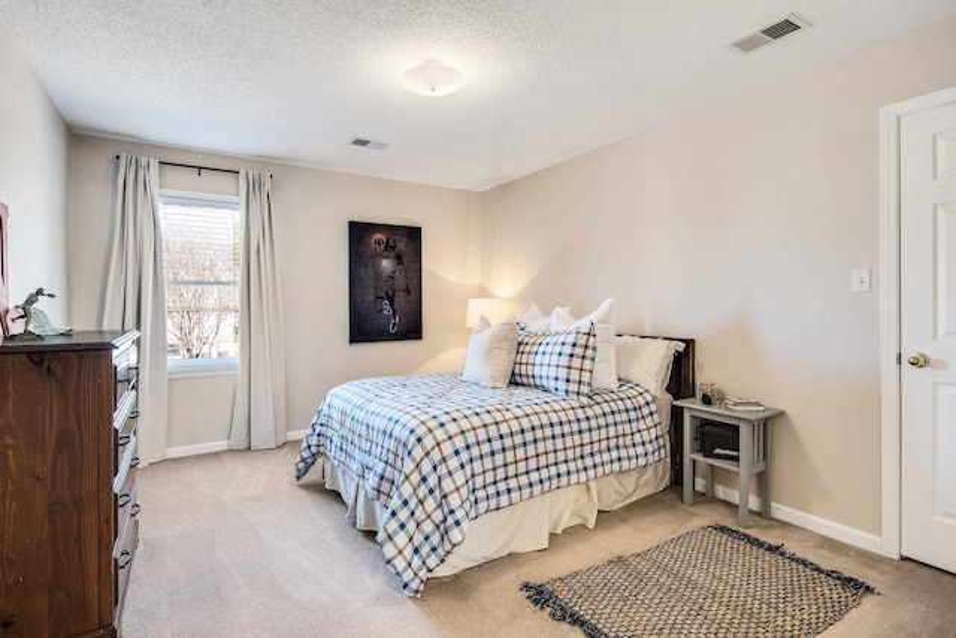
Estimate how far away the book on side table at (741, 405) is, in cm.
290.2
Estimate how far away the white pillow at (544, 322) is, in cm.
379.5
